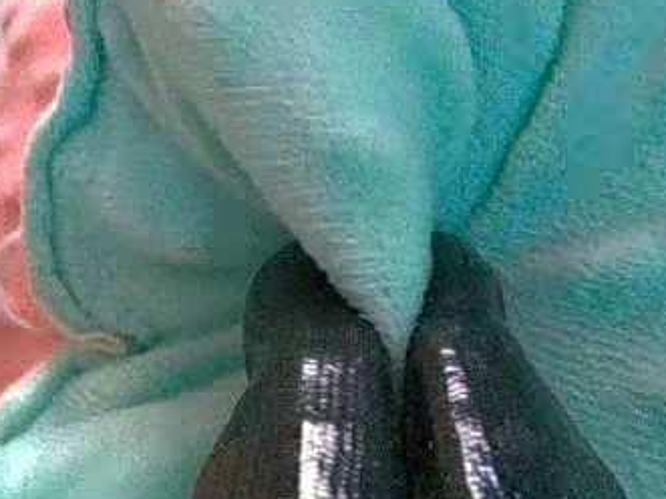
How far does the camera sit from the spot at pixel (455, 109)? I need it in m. About 0.091 metres.
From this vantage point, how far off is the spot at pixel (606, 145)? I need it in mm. About 101 millimetres.
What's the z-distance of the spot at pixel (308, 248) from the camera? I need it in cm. About 7.8 centimetres.
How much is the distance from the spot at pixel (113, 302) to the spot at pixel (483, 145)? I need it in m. About 0.053 metres.
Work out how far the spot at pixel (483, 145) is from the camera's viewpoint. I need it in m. About 0.100 metres.
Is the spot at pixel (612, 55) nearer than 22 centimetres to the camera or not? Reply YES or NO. YES.
